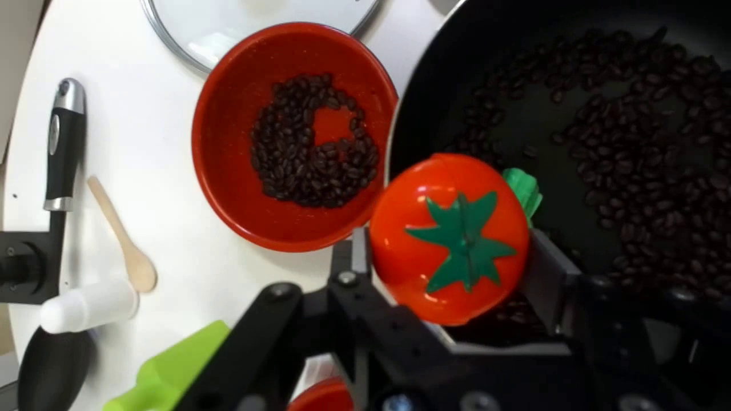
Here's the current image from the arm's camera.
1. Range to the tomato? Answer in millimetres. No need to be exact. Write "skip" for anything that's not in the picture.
about 140 millimeters
